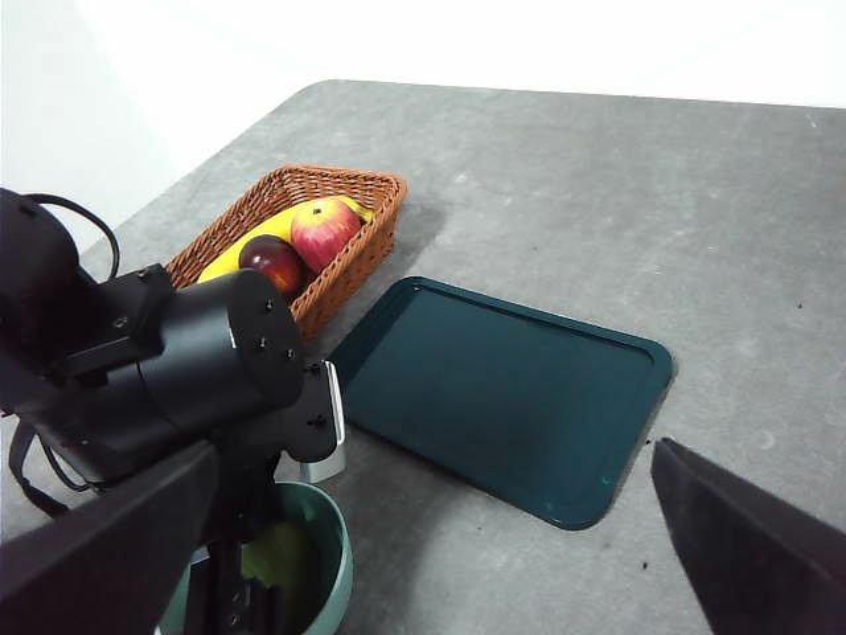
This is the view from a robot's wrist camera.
- Along the approach axis only, how far from the fingertips to the dark tray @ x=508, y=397?
- Estimated 30.4 centimeters.
- is the dark tray more right than the gripper fingers
Return a boolean.
- true
